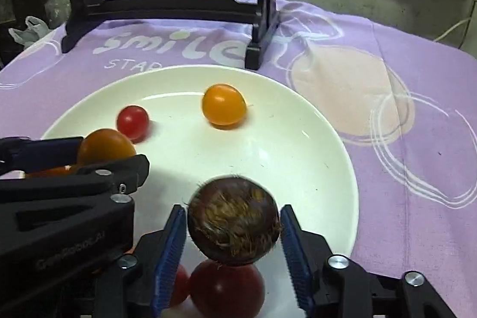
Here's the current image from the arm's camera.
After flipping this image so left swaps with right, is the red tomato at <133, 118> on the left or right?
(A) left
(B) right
(B)
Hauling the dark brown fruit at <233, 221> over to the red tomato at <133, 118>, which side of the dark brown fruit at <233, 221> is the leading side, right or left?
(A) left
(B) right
(A)
